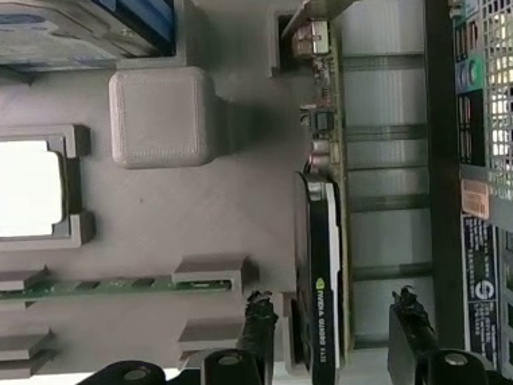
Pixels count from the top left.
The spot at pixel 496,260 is 0.020 meters above the table.
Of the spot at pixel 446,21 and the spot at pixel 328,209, the spot at pixel 446,21 is lower.
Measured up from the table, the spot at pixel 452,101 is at 0.020 meters.
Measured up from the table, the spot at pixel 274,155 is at 0.000 meters.
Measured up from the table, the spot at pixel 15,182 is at 0.016 meters.
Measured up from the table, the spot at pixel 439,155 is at 0.018 meters.
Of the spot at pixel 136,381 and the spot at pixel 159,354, the spot at pixel 136,381 is higher.
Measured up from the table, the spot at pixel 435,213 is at 0.016 meters.
